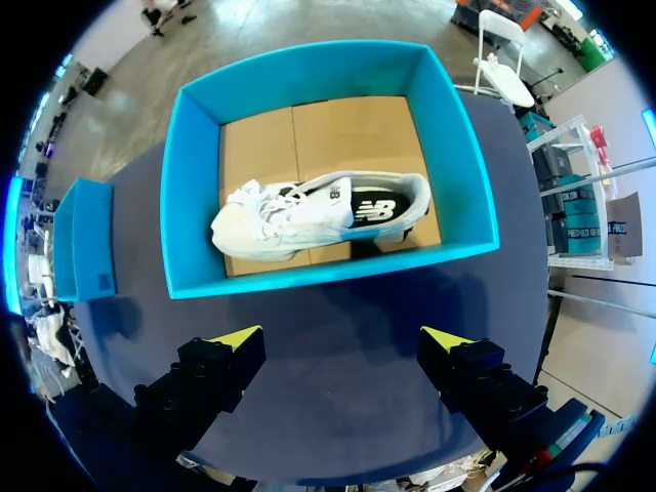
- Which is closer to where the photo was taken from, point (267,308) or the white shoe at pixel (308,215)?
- The closer one is the white shoe at pixel (308,215).
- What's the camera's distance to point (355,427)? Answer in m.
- Close to 0.332 m.
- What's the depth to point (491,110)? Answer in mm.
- 330 mm from the camera.
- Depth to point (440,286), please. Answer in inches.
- 13.0 in or so.
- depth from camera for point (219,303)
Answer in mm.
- 325 mm from the camera.
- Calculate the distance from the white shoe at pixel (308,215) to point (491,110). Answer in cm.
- It comes to 49.4 cm.
